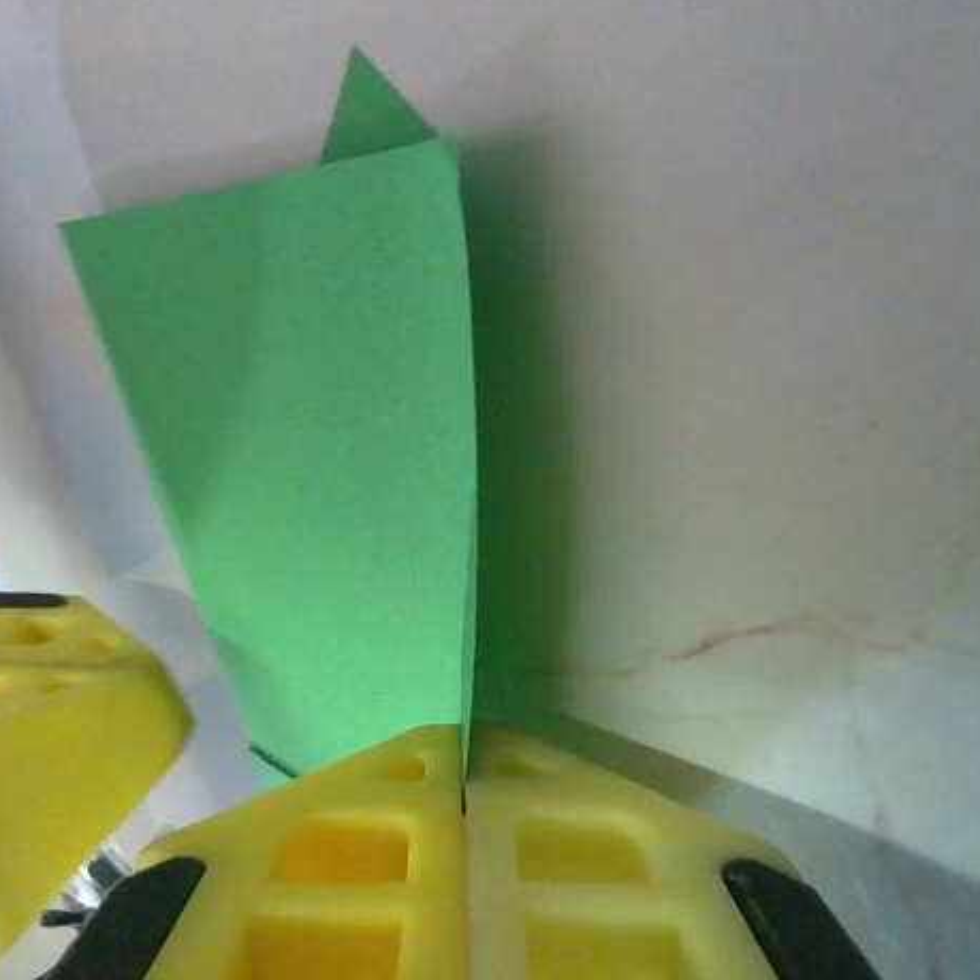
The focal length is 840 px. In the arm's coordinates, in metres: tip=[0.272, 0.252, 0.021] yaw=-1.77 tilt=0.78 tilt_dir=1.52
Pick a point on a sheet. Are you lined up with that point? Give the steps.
Sheet: pixel (332, 447)
Spot straight below the gripper: (522, 718)
Offset right in the picture ≈ -0.027 m
Offset up in the picture ≈ 0.028 m
Picture right, in the arm's axes = (cos(yaw), sin(yaw)) = (cos(-1.77), sin(-1.77)) = (-0.198, -0.980)
Picture up, in the arm's axes = (-sin(yaw), cos(yaw)) = (0.980, -0.198)
Move = offset right × picture right + offset up × picture up = -0.027 × (-0.198, -0.980) + 0.028 × (0.980, -0.198) = (0.033, 0.021) m
New position = tip + move = (0.272, 0.252) + (0.033, 0.021) = (0.305, 0.273) m
Length of the move = √(0.033² + 0.021²) = 0.039 m
Lined up (within 0.02 m)? 0.039 ≥ 0.02, so no
